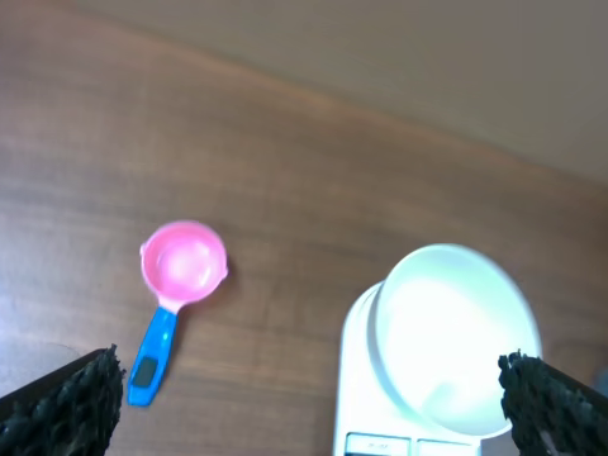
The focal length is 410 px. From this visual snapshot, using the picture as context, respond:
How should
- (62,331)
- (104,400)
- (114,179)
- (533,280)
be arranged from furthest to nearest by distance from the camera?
(533,280), (114,179), (62,331), (104,400)

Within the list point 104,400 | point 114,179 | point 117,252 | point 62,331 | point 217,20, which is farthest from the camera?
point 217,20

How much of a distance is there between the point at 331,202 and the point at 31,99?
33.8 centimetres

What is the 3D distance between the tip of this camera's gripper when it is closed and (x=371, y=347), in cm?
26.5

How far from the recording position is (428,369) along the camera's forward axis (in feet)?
1.31

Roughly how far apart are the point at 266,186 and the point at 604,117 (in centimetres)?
46.6

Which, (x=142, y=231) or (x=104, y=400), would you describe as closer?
(x=104, y=400)

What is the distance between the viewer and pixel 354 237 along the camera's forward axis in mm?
481

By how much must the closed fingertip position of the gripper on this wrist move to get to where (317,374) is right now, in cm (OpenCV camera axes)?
(1.0, 11.1, 31.1)

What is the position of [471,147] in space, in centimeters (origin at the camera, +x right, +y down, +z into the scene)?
(25.2, -12.0, 60.3)

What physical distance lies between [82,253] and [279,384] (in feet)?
0.73

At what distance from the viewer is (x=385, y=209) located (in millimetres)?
511

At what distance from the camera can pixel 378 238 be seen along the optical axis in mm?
491

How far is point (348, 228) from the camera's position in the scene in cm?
48.5

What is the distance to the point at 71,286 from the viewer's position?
1.234 ft

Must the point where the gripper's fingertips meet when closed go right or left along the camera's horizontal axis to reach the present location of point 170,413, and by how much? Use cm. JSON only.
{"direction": "left", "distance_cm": 11.8}

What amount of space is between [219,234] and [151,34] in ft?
0.92

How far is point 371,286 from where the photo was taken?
438 mm

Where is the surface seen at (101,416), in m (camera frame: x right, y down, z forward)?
(-0.043, 0.040, 0.089)

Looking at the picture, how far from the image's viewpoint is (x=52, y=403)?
0.240 ft

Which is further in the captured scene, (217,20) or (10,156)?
(217,20)

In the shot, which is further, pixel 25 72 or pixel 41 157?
pixel 25 72

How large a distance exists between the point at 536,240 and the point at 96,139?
1.880 ft

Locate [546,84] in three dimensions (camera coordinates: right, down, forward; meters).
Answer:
(0.308, -0.182, 0.504)

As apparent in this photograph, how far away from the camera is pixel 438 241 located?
0.52 m

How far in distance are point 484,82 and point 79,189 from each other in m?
0.49

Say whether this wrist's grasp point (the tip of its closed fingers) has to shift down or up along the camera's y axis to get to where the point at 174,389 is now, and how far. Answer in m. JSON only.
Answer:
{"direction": "down", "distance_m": 0.108}
